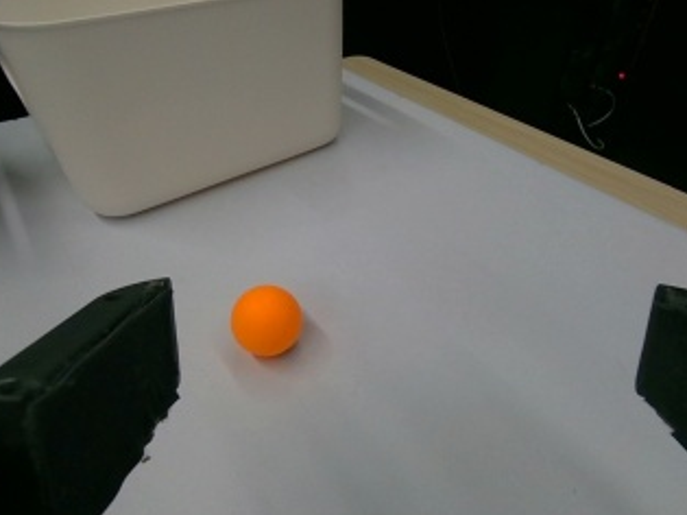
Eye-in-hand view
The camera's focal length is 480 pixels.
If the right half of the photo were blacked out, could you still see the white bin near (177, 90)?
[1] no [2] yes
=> [2] yes
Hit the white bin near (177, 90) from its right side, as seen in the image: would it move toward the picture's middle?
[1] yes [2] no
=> [2] no
